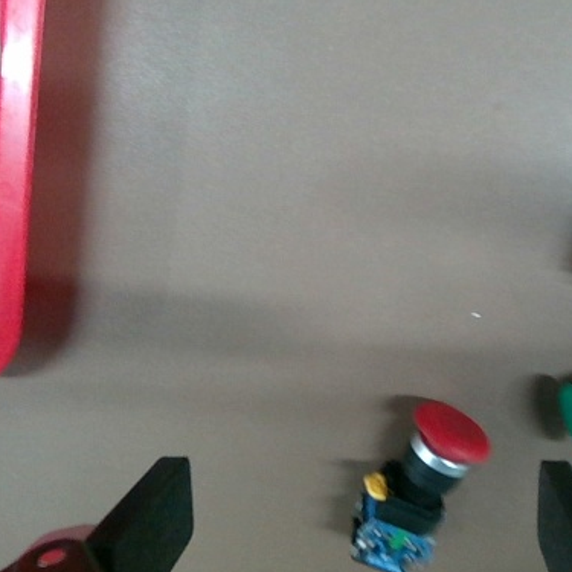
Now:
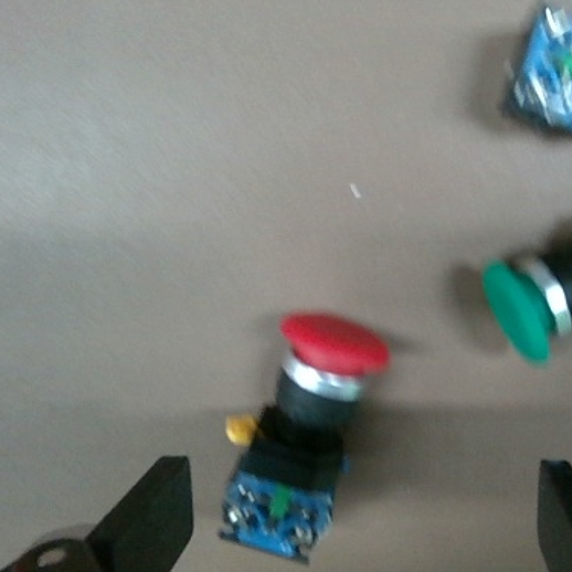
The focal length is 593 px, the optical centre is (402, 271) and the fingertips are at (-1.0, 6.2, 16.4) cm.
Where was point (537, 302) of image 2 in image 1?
out of view
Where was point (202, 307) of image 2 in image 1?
[348, 385]
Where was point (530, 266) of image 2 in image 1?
out of view
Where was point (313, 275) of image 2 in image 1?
[433, 371]
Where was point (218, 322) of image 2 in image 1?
[358, 397]
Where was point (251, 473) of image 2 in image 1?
[381, 519]
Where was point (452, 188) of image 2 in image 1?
[546, 320]
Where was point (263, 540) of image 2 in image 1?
[382, 563]
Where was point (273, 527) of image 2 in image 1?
[391, 555]
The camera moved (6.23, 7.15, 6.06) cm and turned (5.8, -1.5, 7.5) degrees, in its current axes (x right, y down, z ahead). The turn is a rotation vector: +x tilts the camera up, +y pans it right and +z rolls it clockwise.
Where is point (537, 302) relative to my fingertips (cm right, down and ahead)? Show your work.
Same point in image 1: out of view, so can't triangulate
Depth ≈ 19.1 cm
Right of the camera = (x − centre x) × depth ÷ focal length = (537 − 402) × 19.1 ÷ 593 = 4.3 cm
Down from the camera = (y − centre y) × depth ÷ focal length = (302 − 271) × 19.1 ÷ 593 = 1.0 cm
From the fingertips = (right, down, depth) − fingertips = (4.3, 1.0, 19.1) − (-1.0, 6.2, 16.4) = (5.3, -5.2, 2.7) cm
Would closing now pinch that exact spot? no
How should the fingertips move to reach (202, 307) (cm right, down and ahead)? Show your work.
Same point in image 1: (348, 385)
Lens distortion: small
Without the rotation = (348, 385) rotated by (-5.8, 1.5, -7.5) degrees = (382, 454)
Shift in x = 382 − 202 = 180 px
Pixels from centre = 382 − 402 = -20 px
Depth = (focal length × move right − pixels from centre × move ahead) ÷ shift = (593 × 6.23 − (-20) × 6.06) ÷ 180 = (3694.39 − (-121.2)) ÷ 180 = 3815.59 ÷ 180 = 21.2 cm
Right of the camera = (x − centre x) × depth ÷ focal length = (202 − 402) × 21.2 ÷ 593 = -7.2 cm
Down from the camera = (y − centre y) × depth ÷ focal length = (307 − 271) × 21.2 ÷ 593 = 1.3 cm
From the fingertips = (right, down, depth) − fingertips = (-7.2, 1.3, 21.2) − (-1.0, 6.2, 16.4) = (-6.2, -4.9, 4.8) cm
Would closing now pinch that exact spot? no
